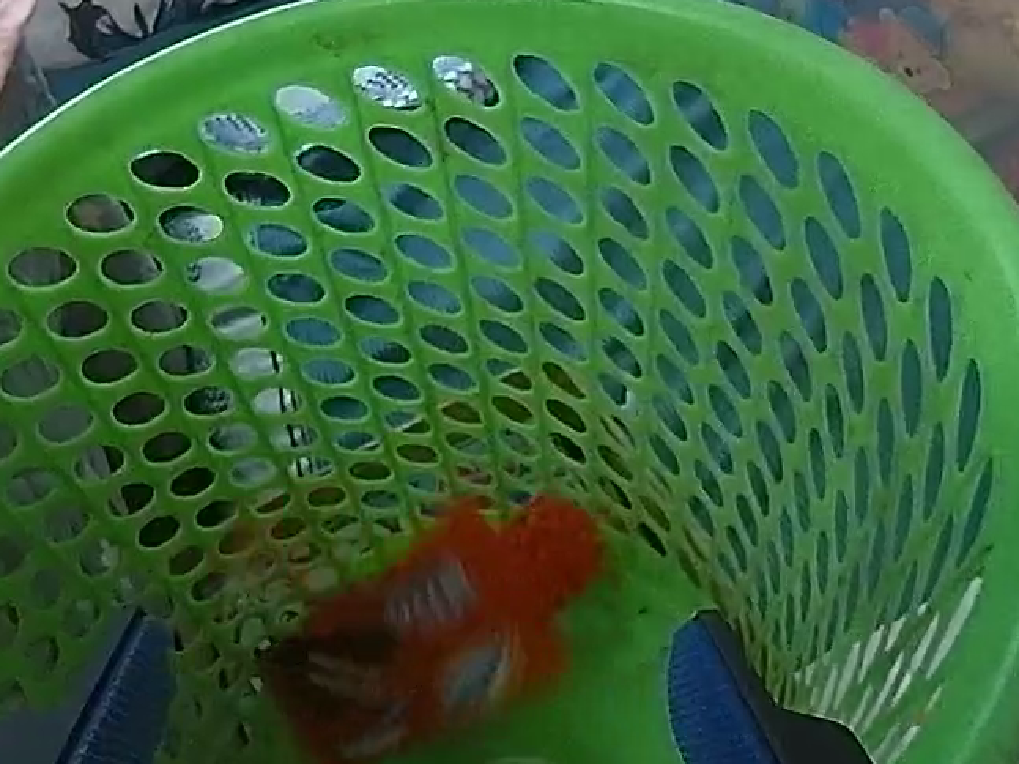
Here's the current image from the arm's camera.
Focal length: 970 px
By true physical size, the smaller of the orange wrapper and the perforated green plastic basket at 963,246 is the orange wrapper.
Along the camera's depth axis, the orange wrapper relative to the perforated green plastic basket at 963,246 is farther.
Sliding the orange wrapper over to the perforated green plastic basket at 963,246 would move it in the image in this vertical direction: up.
Carrying the perforated green plastic basket at 963,246 to the orange wrapper means a horizontal move to the left in the frame.
